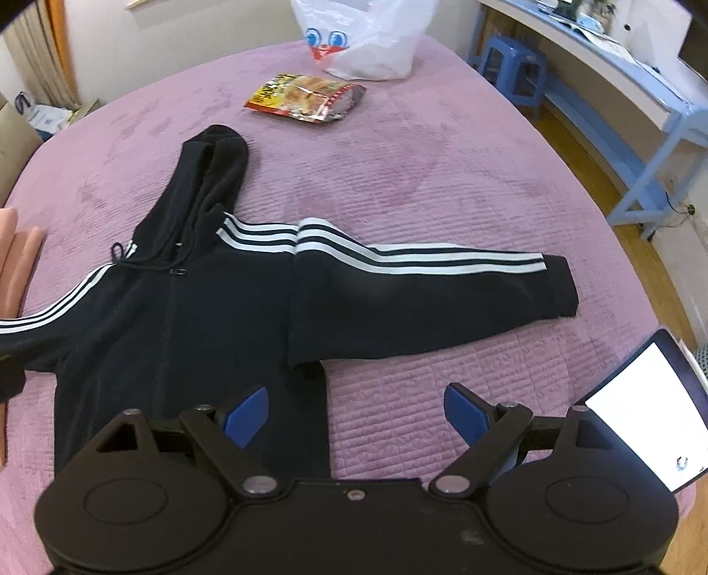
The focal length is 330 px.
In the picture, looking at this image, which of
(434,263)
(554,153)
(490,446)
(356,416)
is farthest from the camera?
(554,153)

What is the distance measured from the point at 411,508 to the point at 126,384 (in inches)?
20.00

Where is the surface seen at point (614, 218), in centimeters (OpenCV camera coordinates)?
(103.3, -35.6, 98.2)

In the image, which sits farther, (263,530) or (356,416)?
(356,416)

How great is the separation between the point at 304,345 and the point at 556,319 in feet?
1.182

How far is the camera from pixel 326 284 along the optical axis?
1.348 ft

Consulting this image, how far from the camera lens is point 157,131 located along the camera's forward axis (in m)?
0.707

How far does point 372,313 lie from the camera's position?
422mm

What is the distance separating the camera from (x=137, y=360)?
0.414 m

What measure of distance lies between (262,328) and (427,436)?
25.4cm

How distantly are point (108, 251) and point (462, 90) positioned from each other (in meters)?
0.947

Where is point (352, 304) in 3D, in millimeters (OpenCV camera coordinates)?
(-7, -3, 419)

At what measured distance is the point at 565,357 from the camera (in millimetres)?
399

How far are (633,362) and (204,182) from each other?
719mm

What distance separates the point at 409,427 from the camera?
0.372 metres

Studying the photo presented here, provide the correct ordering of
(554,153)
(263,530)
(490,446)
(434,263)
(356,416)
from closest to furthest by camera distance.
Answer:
1. (263,530)
2. (490,446)
3. (356,416)
4. (434,263)
5. (554,153)

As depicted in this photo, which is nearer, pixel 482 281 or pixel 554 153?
pixel 482 281

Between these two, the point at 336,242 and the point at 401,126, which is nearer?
the point at 336,242

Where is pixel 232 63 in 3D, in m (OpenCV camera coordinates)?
(-0.457, -0.888, 0.887)

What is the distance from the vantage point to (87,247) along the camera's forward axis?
535mm

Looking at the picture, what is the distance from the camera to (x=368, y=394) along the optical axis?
1.288 ft

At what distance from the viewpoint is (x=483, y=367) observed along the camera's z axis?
1.311ft

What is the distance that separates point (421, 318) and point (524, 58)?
1776 mm
